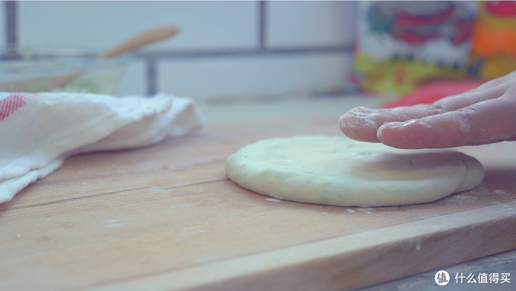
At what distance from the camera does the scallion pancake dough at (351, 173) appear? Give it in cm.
~32.2 cm
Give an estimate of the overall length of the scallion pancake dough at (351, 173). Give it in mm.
~125 mm
